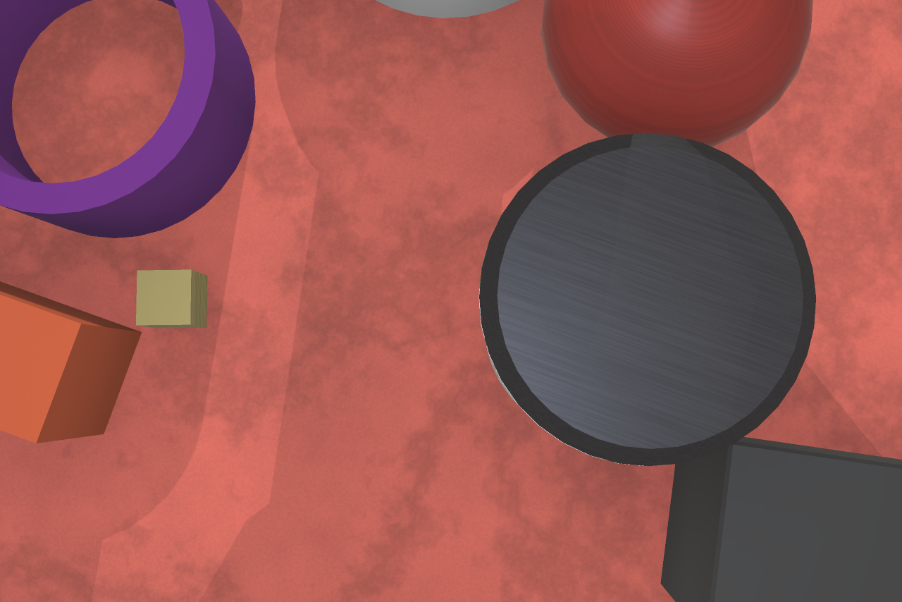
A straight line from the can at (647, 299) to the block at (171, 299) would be 6.5 inches long.
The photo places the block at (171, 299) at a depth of 12.2 inches.
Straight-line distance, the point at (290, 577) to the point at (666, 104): 7.5 inches.
